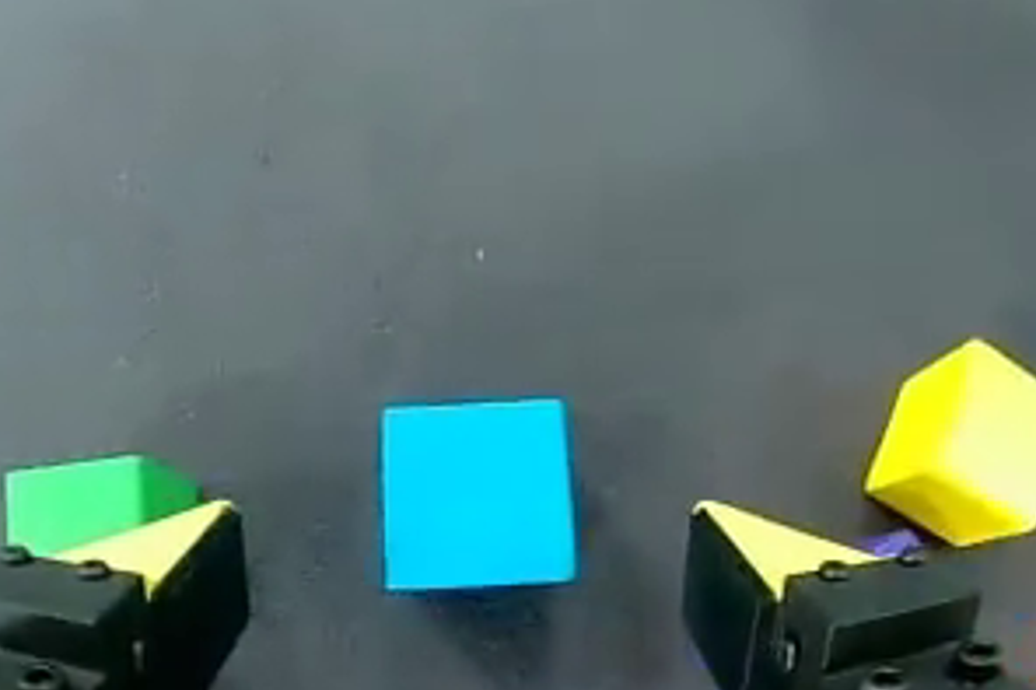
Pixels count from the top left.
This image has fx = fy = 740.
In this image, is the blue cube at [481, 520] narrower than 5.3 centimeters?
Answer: yes
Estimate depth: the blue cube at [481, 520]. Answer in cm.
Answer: ~11.1 centimeters
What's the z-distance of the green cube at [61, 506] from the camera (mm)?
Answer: ~107 millimeters
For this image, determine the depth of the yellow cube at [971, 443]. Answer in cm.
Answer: ~11.6 centimeters
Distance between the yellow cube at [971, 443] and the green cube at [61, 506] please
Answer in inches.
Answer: ~6.6 inches
